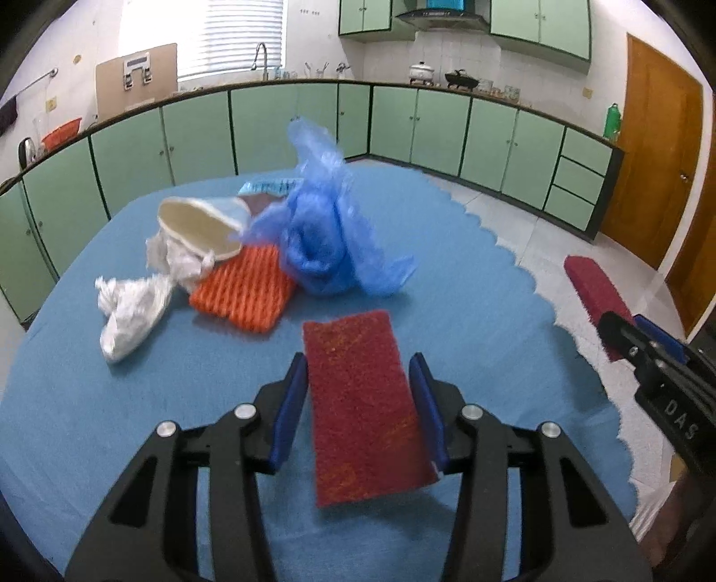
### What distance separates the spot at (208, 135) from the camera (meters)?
1.25

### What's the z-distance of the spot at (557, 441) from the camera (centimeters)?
6

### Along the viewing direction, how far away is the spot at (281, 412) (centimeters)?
8

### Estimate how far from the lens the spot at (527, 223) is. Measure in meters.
1.59

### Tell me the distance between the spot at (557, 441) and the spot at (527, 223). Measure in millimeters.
1949

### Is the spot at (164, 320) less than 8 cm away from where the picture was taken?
No.

